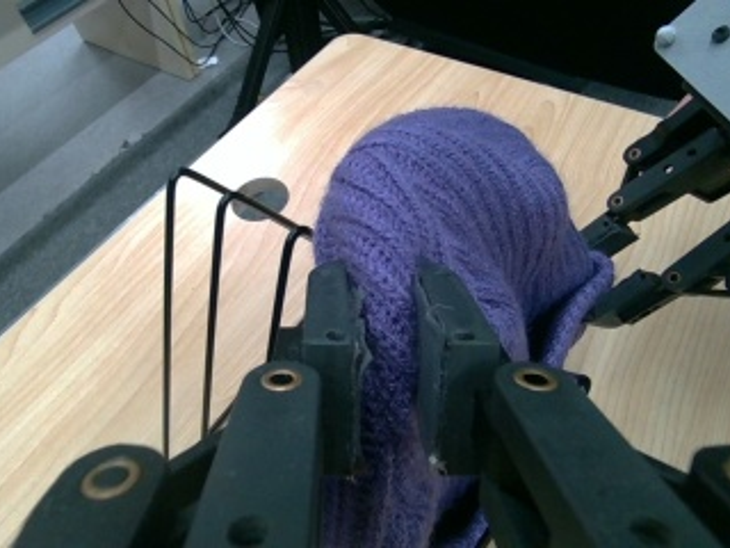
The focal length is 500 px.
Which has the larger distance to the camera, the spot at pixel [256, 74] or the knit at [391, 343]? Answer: The spot at pixel [256, 74].
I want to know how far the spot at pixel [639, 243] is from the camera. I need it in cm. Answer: About 36.9 centimetres.
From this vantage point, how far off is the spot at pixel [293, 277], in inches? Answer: It's roughly 14.4 inches from the lens.
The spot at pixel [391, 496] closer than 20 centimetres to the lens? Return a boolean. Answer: true
